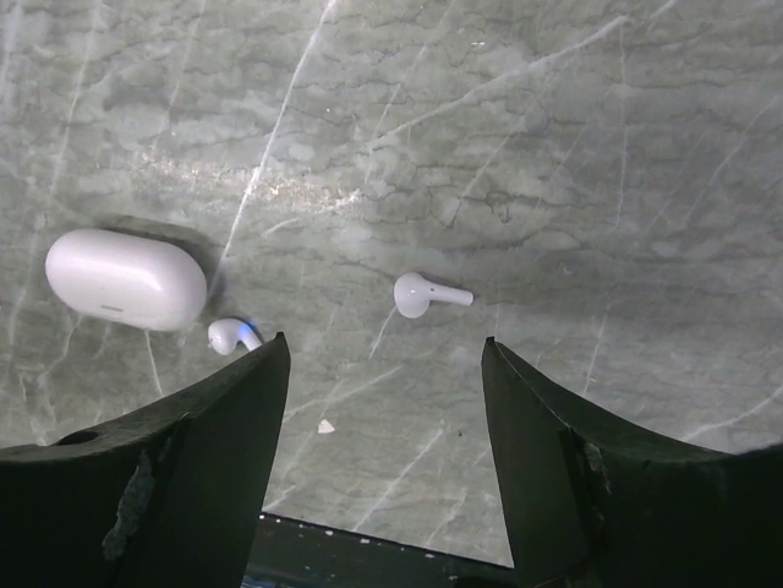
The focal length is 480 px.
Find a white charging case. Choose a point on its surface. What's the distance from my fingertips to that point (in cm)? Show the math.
Where the fingertips would meet: at (383, 351), depth ≈ 14.9 cm
White charging case: at (140, 282), depth ≈ 19.1 cm
Forward = object depth − fingertip depth = 19.1 − 14.9 = 4.2 cm
Right of the fingertips ≈ -9.9 cm
Down from the fingertips ≈ -2.2 cm
Total distance = √(forward² + right² + down²) = √(4.2² + (-9.9)² + (-2.2)²) = 11.0 cm
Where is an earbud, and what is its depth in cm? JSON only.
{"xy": [226, 331], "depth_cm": 21.3}
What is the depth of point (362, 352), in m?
0.22
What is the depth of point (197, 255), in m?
0.21
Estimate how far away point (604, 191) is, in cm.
17.5
